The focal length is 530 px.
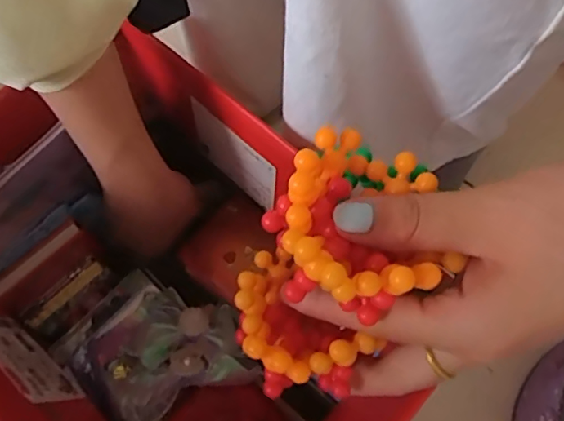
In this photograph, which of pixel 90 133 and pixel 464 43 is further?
pixel 90 133

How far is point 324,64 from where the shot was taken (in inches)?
9.70

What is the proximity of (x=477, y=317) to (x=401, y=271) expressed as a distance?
3.2 cm

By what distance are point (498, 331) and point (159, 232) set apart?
0.252m

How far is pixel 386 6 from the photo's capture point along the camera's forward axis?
242 millimetres

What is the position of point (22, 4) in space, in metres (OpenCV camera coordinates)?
(-0.101, -0.080, 0.208)

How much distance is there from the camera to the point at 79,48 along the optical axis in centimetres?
22.9

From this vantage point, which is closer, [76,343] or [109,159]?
[109,159]

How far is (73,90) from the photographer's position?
9.79 inches

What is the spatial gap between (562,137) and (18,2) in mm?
522

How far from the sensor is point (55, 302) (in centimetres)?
39.4

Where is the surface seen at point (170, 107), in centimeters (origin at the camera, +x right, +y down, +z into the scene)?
(-7.6, -7.0, 36.7)

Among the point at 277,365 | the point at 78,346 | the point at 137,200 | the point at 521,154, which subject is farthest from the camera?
the point at 521,154

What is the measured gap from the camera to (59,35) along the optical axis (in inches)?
8.73

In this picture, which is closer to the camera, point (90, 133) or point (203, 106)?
point (90, 133)

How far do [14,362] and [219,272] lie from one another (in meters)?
0.144

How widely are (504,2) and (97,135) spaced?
0.191 metres

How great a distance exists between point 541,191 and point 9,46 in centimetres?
20.6

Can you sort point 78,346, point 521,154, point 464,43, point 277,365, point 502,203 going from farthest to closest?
point 521,154, point 78,346, point 464,43, point 277,365, point 502,203

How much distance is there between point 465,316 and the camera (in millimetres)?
171

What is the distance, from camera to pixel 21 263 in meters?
0.361

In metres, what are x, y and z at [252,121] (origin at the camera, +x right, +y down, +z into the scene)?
(-0.017, -0.050, 0.305)

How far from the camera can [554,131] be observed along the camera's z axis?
0.556 metres
